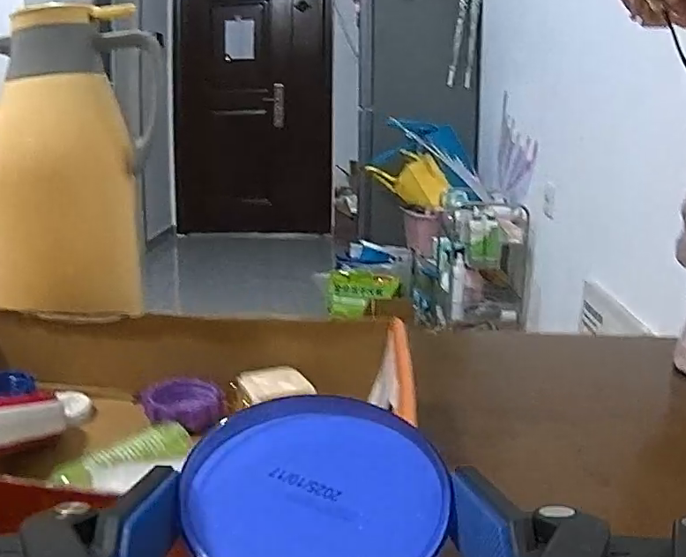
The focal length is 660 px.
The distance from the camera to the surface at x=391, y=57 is 293 centimeters.
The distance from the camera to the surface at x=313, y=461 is 14 centimeters.
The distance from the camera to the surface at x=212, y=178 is 472 centimeters.
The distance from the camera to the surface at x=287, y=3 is 443 centimeters.
